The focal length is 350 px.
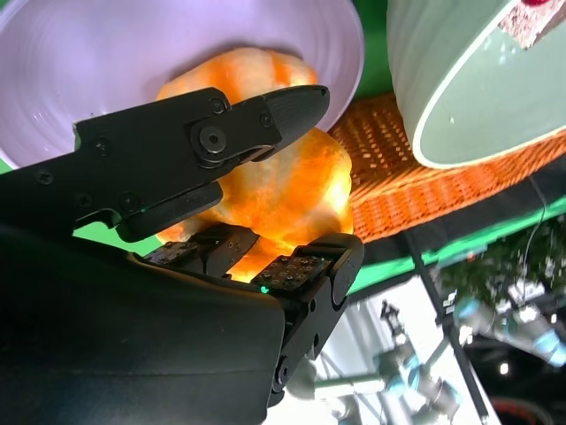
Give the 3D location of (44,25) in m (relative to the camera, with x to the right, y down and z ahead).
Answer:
(-0.098, -0.075, 0.137)

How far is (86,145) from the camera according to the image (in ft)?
0.217

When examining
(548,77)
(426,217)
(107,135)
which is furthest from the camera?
(426,217)

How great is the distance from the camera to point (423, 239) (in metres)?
0.820

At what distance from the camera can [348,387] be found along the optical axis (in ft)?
4.554

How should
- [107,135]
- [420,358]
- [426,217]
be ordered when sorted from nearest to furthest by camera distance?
1. [107,135]
2. [426,217]
3. [420,358]

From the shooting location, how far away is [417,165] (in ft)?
0.732

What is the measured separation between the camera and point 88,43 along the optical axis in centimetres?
15.0

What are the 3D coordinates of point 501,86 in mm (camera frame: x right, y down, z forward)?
(134, -79, 215)

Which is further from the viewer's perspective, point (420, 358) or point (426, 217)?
point (420, 358)

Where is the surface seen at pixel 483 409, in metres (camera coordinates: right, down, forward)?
(0.503, 0.514, 0.881)

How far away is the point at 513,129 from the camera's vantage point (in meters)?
0.210

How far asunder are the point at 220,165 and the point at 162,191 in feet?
0.053

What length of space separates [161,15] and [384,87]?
17.5cm

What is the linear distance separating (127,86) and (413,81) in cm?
14.1

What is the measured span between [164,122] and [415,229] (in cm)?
81.9

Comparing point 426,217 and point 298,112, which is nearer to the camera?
point 298,112

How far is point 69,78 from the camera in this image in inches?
6.35

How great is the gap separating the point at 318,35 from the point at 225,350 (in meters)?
0.181

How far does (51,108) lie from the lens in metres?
0.171

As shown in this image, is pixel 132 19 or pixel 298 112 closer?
pixel 298 112

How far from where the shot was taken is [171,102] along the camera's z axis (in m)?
0.077

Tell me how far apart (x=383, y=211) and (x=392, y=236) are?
45.5cm
